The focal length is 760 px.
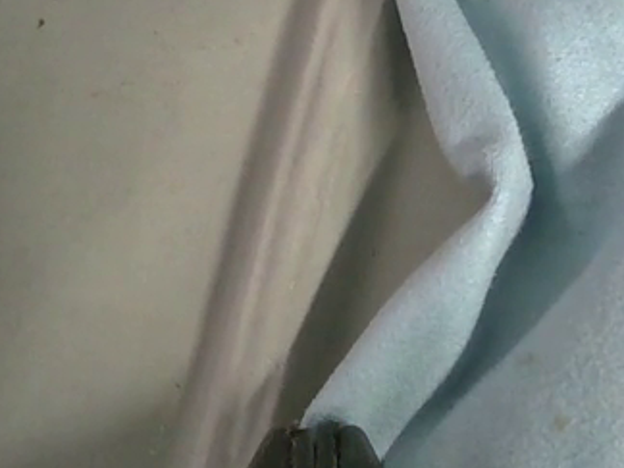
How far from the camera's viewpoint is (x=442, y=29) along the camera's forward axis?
116 mm

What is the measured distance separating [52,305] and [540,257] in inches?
3.00

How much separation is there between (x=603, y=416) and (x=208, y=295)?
6.0 centimetres

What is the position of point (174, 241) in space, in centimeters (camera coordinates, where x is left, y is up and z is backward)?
(2.2, -0.1, -12.2)

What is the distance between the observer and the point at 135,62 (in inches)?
4.83

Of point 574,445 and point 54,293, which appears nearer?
point 574,445

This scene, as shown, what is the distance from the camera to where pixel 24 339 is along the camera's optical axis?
0.120m

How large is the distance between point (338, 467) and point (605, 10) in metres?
0.078

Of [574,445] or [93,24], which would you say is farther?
[93,24]

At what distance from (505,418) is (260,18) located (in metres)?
0.074

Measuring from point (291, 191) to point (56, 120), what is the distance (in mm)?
40

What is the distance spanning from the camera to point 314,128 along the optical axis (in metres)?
0.121

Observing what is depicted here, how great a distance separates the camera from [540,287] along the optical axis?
10.8cm

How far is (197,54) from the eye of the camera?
12.4cm

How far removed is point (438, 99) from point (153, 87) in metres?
0.046

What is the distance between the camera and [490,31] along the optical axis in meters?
0.118

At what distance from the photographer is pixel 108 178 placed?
0.123 m

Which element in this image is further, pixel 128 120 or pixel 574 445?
pixel 128 120

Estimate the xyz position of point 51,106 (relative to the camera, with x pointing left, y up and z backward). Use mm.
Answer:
(43, 21, -122)

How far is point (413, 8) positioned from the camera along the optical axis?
0.117m

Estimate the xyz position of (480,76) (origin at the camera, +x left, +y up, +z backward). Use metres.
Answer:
(-0.025, 0.024, -0.113)
